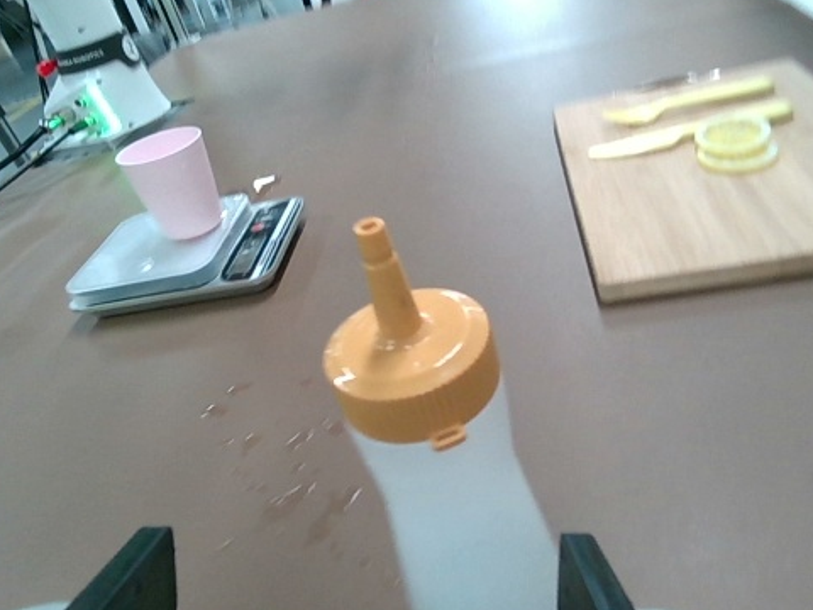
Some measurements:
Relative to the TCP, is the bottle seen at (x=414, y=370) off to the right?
yes
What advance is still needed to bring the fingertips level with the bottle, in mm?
around 26 millimetres
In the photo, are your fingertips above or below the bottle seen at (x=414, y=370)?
below
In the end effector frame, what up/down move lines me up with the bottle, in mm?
up 39 millimetres
